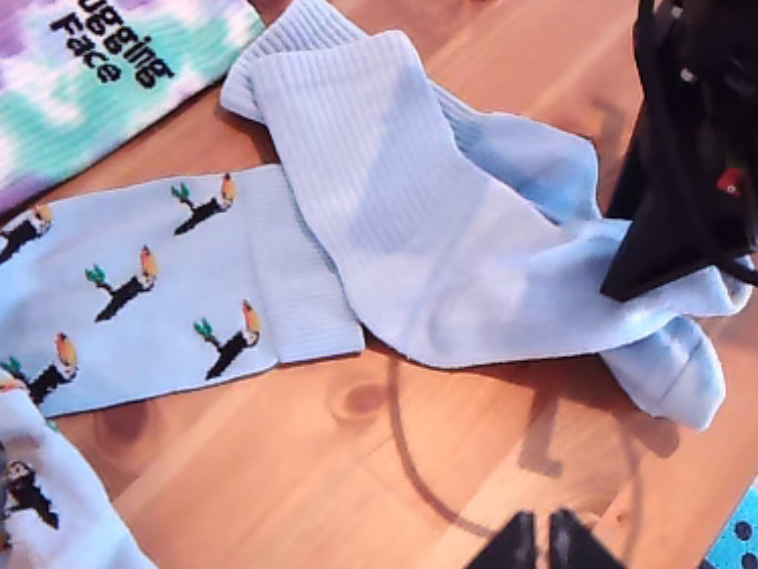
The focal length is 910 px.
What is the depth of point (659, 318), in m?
0.343
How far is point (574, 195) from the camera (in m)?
0.378
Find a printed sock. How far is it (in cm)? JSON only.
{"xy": [171, 284], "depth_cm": 32.8}
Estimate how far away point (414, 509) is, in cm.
33.3
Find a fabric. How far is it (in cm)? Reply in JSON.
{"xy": [5, 106], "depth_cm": 33.3}
